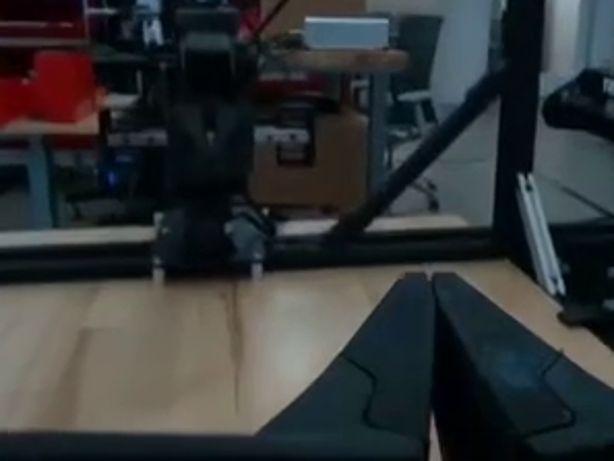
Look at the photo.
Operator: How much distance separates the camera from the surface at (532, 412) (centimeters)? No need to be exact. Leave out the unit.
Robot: 6
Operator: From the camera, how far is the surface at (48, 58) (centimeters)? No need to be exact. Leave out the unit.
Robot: 225
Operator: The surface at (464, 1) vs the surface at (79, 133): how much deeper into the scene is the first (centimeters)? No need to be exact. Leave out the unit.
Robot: 213
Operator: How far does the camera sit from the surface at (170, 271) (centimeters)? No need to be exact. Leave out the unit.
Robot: 78
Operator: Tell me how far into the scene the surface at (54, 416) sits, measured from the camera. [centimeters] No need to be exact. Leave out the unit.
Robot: 52
